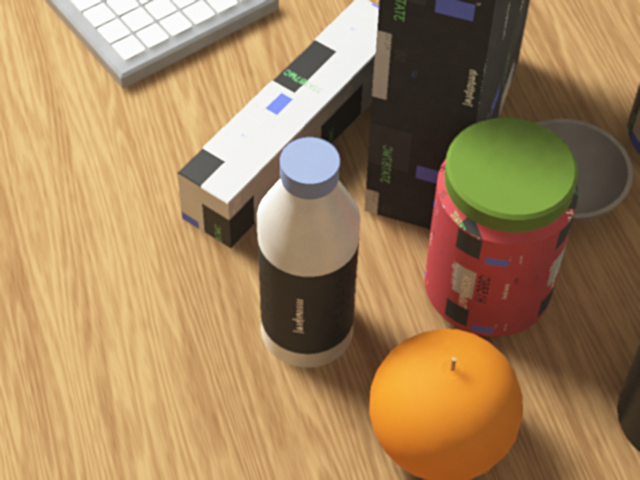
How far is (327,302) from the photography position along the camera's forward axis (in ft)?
2.47

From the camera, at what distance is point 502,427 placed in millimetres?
717

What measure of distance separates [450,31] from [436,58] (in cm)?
2.3

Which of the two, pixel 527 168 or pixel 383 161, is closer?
pixel 527 168

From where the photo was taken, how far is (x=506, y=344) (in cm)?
81.6

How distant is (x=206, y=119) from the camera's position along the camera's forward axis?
916mm

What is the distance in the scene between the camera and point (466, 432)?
0.71 metres

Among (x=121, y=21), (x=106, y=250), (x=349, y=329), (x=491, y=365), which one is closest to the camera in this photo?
(x=491, y=365)

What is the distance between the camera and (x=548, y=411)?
79.0cm

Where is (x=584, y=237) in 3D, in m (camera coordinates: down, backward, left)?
(-0.002, -0.863, -0.166)

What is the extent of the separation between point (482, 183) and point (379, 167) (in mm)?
110

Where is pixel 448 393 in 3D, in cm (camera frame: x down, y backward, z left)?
(7.9, -71.0, -6.6)

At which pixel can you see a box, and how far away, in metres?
(278, 120), 0.853 metres

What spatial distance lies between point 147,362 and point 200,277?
0.07 metres

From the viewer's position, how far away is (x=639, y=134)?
88.7 centimetres

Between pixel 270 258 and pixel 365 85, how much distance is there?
0.691 ft

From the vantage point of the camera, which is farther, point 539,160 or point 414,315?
point 414,315

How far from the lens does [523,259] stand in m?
0.75
